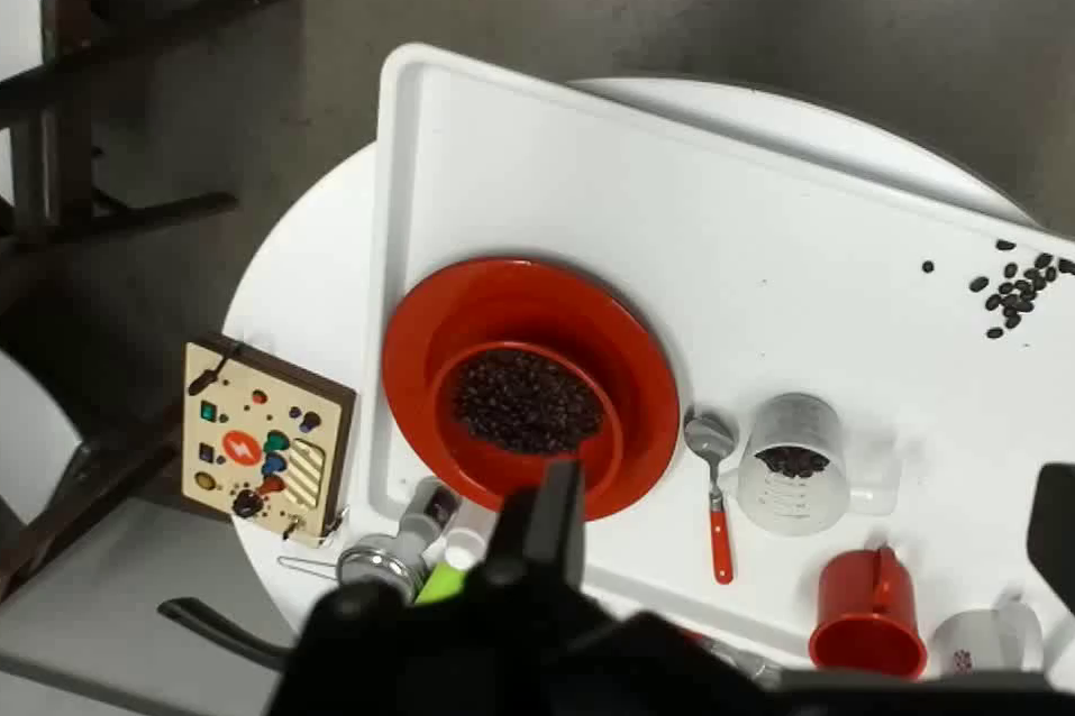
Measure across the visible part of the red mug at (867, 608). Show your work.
Real size ≈ 8.3 cm
Edge pixels: (817, 602), (914, 615)
Size in the image = √((914 - 817)² + (615 - 602)²) = 98 px
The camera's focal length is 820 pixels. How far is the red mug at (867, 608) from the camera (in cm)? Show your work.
Distance = focal length × real size / size in the image = 820 × 8.3 / 98 = 69.4 cm
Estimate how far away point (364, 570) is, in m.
0.814
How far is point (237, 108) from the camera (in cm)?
154.4
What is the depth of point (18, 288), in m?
1.221
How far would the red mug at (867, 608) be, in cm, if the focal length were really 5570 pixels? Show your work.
Distance = focal length × real size / size in the image = 5570 × 8.3 / 98 = 471.7 cm
